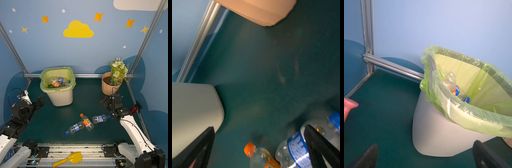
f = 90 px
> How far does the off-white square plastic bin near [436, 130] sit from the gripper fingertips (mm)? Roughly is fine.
Approximately 143 millimeters.
